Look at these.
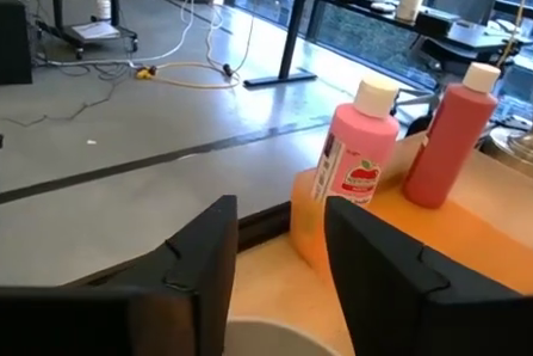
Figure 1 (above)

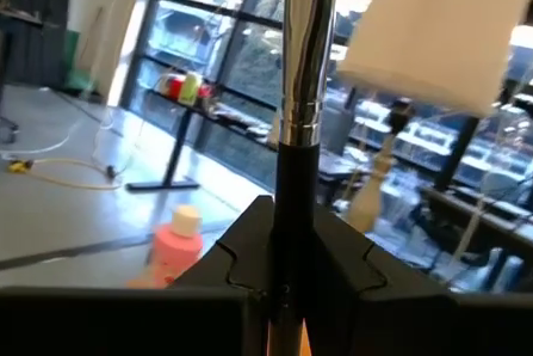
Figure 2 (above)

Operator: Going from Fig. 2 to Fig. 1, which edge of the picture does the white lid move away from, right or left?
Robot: left
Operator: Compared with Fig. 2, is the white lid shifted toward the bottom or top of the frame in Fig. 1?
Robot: top
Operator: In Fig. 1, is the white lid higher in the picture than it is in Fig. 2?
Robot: yes
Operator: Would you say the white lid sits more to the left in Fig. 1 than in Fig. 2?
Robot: no
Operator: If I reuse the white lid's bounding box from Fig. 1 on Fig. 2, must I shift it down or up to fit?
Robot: down
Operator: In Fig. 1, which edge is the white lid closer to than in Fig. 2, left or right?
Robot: right
